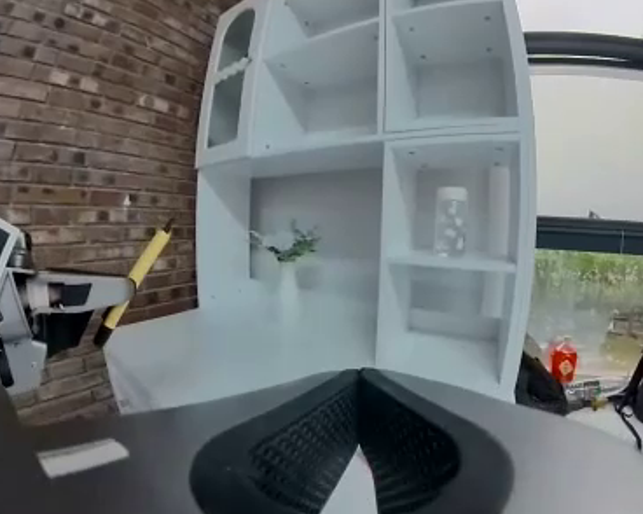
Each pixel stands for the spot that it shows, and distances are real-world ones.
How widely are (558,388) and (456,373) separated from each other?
675 millimetres

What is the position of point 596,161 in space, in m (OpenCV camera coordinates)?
(1.147, -0.397, 0.708)

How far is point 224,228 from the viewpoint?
100.9cm

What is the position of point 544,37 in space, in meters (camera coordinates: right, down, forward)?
(0.891, -0.921, 0.642)

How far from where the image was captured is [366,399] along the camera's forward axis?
10.0 cm

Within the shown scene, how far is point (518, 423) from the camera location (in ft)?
0.187

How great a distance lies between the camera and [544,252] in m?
0.902

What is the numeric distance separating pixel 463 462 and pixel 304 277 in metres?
1.004

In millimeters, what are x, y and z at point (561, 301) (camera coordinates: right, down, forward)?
(1067, 221, 889)

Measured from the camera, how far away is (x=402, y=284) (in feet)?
2.122

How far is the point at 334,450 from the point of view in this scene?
0.303 feet

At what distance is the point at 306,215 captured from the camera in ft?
3.299

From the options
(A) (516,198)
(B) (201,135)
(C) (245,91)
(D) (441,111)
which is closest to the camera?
(A) (516,198)

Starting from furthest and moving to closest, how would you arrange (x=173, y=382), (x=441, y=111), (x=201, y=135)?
(x=201, y=135)
(x=441, y=111)
(x=173, y=382)

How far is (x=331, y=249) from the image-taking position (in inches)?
38.05

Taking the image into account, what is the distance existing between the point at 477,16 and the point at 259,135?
65.6 centimetres

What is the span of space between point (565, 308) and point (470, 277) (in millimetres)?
685

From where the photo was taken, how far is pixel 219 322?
2.743ft

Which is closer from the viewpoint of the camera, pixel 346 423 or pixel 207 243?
pixel 346 423

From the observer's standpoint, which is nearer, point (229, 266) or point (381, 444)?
point (381, 444)

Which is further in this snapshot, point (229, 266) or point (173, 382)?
point (229, 266)

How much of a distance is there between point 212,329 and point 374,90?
906mm

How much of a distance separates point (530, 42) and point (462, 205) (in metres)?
0.988
